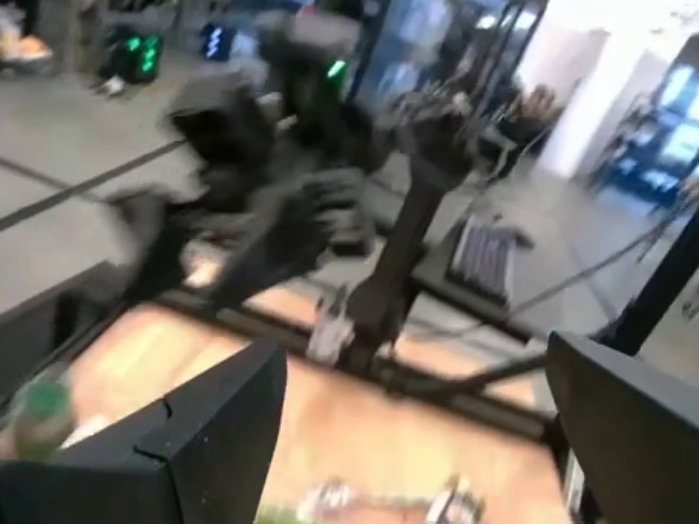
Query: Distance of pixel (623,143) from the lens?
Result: In camera coordinates, pixel (623,143) has a depth of 5.04 m.
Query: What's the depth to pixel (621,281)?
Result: The distance from the camera to pixel (621,281) is 4.37 m.
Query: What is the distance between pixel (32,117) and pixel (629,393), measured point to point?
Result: The direct distance between pixel (32,117) and pixel (629,393) works out to 3.91 m.
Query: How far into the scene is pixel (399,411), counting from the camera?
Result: As far as I can tell, pixel (399,411) is 0.78 m from the camera.
